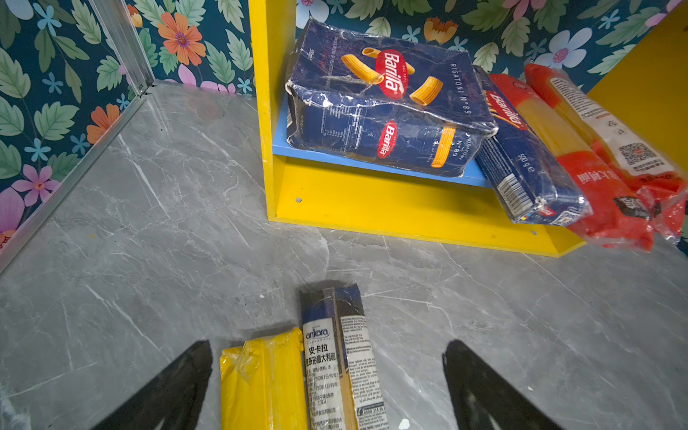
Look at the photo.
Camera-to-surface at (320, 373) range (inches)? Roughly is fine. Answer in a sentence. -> The surface at (320, 373) appears at a camera distance of 10 in.
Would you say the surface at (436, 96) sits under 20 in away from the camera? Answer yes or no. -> yes
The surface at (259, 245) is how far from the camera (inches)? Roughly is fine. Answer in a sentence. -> Along the camera's viewing axis, the surface at (259, 245) is 14 in out.
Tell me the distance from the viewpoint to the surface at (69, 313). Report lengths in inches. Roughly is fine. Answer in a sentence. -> The camera is separated from the surface at (69, 313) by 11 in.
